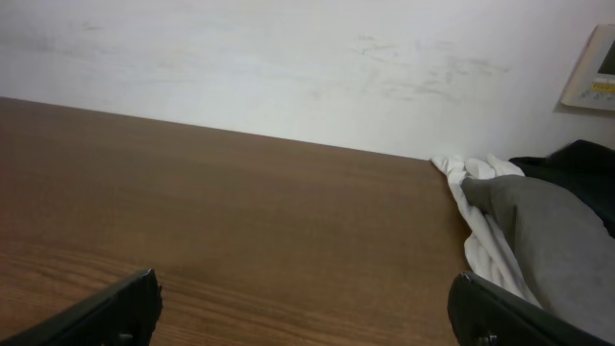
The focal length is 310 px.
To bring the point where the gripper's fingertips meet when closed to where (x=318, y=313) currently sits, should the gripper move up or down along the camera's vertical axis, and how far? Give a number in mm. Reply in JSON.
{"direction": "down", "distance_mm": 95}

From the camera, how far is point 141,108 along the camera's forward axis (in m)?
0.672

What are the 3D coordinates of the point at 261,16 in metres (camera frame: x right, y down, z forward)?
(-0.076, -0.274, 0.547)

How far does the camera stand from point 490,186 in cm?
40.6

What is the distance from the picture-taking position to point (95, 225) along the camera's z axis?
363 millimetres

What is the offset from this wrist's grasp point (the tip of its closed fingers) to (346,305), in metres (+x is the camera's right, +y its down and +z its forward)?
(0.040, 0.092, 0.201)

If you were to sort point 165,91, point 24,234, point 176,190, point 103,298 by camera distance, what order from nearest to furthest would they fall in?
point 103,298, point 24,234, point 176,190, point 165,91

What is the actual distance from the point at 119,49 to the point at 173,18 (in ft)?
0.463

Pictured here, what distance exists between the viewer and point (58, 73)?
66.7cm

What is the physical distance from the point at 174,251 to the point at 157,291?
10.51 inches

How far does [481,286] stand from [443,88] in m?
0.539

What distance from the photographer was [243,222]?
39.2 cm

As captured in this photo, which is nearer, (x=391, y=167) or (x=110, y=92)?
(x=391, y=167)

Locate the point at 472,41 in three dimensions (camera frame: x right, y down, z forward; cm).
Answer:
(27.4, -21.3, 50.6)

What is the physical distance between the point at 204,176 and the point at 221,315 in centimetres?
25.6

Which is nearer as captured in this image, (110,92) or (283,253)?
(283,253)

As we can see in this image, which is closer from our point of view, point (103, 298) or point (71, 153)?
point (103, 298)

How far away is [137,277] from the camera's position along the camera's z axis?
0.276 feet

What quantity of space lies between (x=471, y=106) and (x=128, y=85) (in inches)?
26.73

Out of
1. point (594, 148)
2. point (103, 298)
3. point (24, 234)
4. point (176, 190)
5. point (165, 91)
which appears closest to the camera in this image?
point (103, 298)

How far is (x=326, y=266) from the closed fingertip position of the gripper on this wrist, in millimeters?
253

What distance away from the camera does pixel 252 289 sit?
30.2 centimetres

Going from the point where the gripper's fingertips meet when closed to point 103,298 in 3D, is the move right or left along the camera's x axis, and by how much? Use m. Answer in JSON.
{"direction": "left", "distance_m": 0.046}

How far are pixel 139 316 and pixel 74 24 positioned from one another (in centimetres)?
74.8

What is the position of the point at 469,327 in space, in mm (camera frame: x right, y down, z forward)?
(45, 42, 85)

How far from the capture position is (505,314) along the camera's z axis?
0.228 feet

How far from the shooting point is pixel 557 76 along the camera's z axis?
507 millimetres
